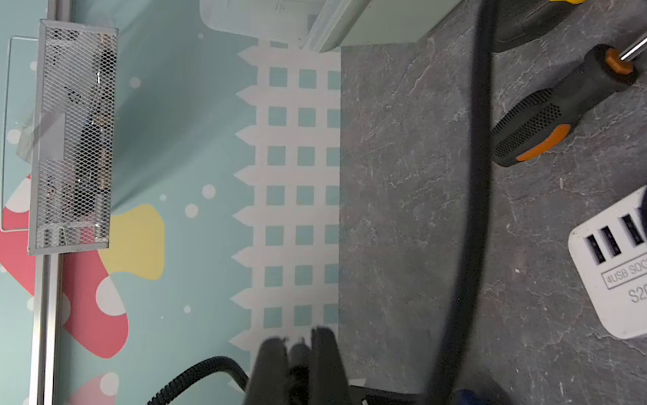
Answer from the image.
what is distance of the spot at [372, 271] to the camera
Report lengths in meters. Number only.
0.575

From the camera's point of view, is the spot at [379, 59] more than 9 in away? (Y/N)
Y

